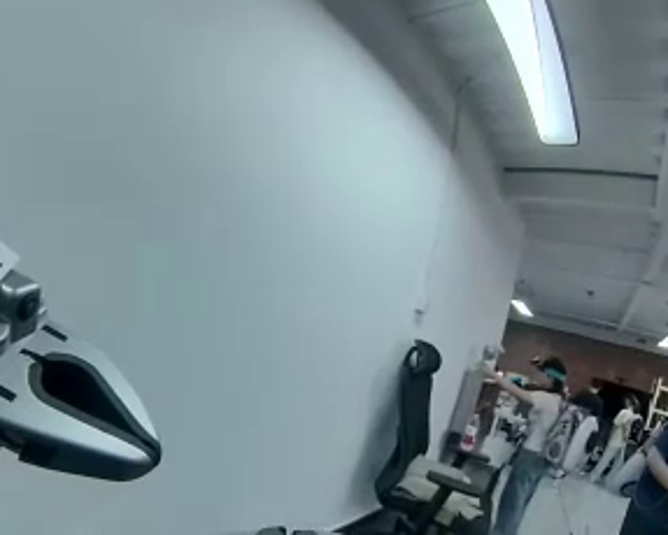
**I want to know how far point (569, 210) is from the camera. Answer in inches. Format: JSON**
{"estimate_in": 117.6}

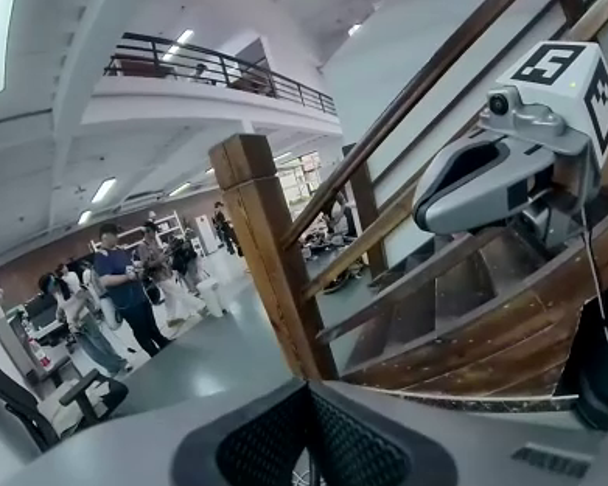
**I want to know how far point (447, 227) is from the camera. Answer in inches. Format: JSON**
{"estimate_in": 5.8}

